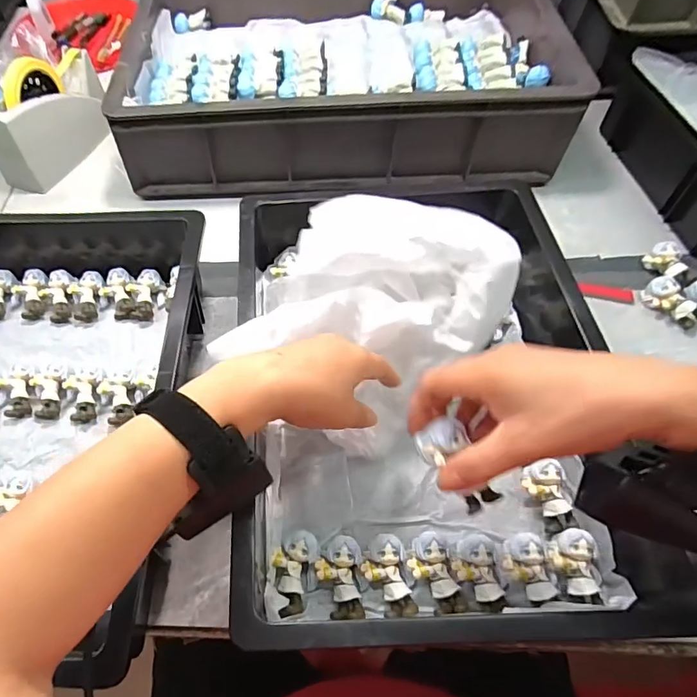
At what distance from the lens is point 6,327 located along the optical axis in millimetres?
499

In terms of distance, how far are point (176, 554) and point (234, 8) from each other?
83.8 centimetres

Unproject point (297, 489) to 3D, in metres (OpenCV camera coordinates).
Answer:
(-0.049, 0.134, 0.415)

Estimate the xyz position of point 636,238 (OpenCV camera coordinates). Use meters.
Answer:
(0.343, -0.125, 0.656)

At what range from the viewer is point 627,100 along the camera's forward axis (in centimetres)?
72.3

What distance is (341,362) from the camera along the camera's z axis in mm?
299

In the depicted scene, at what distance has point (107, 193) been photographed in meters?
0.651

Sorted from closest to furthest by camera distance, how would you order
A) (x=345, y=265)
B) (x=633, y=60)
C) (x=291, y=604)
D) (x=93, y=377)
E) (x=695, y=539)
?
(x=695, y=539) → (x=291, y=604) → (x=345, y=265) → (x=93, y=377) → (x=633, y=60)

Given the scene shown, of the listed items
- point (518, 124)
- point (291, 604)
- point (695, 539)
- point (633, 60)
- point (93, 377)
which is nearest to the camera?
point (695, 539)

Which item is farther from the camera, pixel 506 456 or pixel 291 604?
pixel 291 604

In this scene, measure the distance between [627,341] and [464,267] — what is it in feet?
0.854

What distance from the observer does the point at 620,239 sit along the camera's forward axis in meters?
0.656

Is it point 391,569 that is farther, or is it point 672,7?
point 672,7

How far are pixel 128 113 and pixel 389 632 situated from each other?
62.0 centimetres

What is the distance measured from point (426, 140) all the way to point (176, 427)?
1.805 ft

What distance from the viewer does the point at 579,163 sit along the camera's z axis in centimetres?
72.4

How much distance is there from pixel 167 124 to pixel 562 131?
1.592 feet

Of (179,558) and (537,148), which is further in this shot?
(537,148)

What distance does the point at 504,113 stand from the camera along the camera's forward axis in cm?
63.0

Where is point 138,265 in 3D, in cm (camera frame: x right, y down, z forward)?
(-25.3, -9.6, 53.6)

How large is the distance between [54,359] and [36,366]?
1.9cm

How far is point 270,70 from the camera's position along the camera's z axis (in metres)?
0.701

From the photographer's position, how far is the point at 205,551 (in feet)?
1.207
